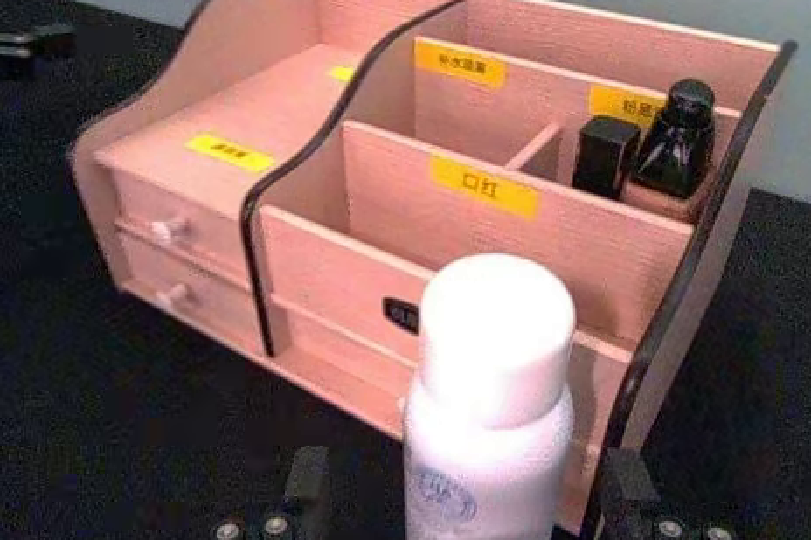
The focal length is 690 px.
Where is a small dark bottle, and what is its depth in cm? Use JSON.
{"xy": [675, 152], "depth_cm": 25.5}
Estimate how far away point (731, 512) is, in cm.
27.2
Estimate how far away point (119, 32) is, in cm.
68.9
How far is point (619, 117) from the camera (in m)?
0.300
